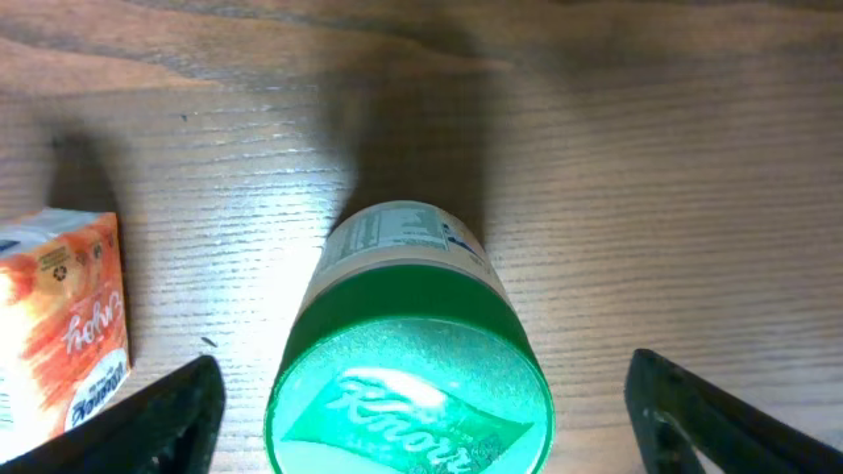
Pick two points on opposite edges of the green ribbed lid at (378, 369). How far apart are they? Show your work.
True span ≈ 5.5 cm
Endpoints: (281, 369), (539, 369)
Apparent span = 539 - 281 = 258 px
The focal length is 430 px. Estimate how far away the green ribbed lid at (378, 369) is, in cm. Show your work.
Distance from the camera = focal length × true span / apparent span = 430 × 5.5 / 258 = 9.2 cm
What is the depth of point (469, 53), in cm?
14.7
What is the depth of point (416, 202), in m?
0.16
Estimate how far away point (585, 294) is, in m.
0.18
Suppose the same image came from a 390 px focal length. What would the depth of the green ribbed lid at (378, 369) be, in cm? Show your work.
Distance from the camera = focal length × true span / apparent span = 390 × 5.5 / 258 = 8.3 cm
